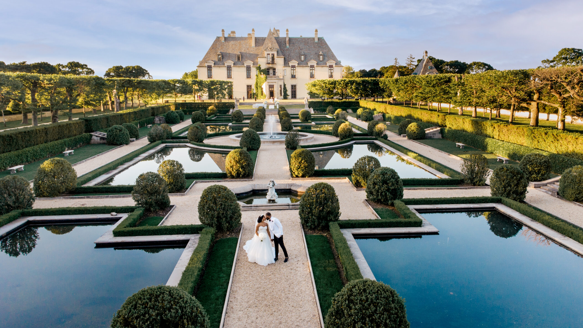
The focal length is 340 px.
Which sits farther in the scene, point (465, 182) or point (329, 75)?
point (329, 75)

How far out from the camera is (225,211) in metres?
8.41

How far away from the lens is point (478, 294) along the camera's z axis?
6012 millimetres

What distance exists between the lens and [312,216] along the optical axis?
8625mm

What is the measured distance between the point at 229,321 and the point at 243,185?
747 centimetres

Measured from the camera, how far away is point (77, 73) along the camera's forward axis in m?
62.1

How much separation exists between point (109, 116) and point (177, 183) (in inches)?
726

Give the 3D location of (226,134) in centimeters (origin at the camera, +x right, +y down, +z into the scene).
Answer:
(-502, -226, 2639)

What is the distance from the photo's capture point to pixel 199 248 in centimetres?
728

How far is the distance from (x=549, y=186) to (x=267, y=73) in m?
53.7

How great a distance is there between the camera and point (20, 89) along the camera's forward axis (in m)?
24.6

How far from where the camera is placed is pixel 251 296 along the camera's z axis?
19.2ft

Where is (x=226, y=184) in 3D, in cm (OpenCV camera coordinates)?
(-244, 78, 1280)

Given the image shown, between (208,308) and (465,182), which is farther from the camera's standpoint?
(465,182)

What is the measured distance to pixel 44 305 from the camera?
5.75m

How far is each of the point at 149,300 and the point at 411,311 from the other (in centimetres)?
399

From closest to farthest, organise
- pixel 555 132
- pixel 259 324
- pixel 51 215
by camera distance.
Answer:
pixel 259 324 → pixel 51 215 → pixel 555 132

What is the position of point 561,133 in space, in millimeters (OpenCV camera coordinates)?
(11868, -1344, 15000)

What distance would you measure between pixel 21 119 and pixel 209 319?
41072 mm

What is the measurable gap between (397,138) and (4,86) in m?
27.6

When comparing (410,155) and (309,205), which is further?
(410,155)

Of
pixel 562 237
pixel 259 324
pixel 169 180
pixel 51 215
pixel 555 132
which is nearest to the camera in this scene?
pixel 259 324

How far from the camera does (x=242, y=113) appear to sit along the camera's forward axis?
39438mm
